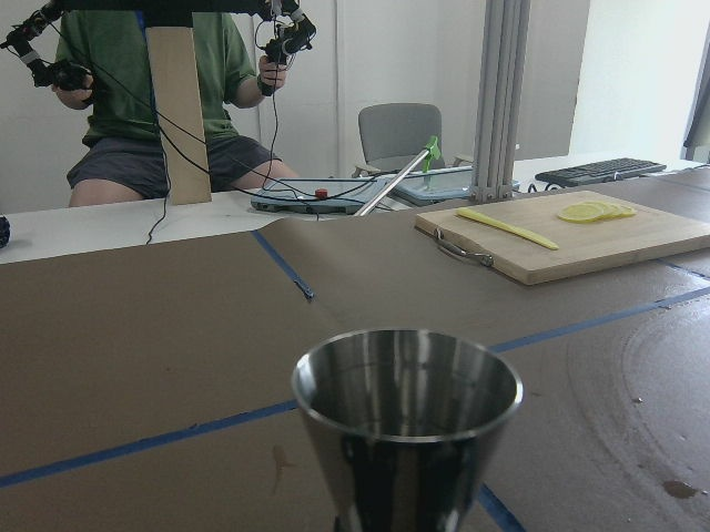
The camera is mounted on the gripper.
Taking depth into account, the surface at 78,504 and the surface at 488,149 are 28 in apart.
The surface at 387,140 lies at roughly 97 in from the camera.
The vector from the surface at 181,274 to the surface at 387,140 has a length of 79 in.
